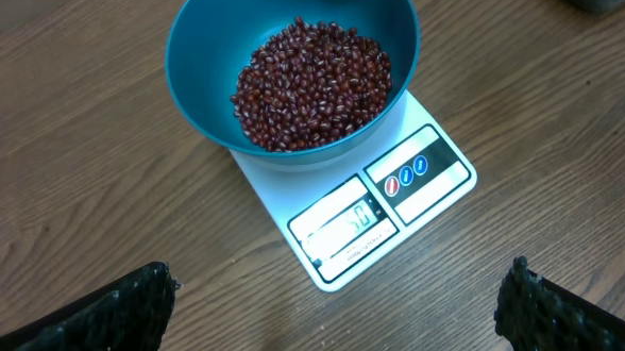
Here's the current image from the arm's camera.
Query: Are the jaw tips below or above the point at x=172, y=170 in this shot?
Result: below
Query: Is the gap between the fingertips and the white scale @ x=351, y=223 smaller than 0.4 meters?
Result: yes
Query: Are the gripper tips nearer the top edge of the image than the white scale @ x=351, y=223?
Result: no
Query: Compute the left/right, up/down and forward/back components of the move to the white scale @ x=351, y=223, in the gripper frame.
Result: right 0.008 meters / down 0.087 meters / forward 0.145 meters
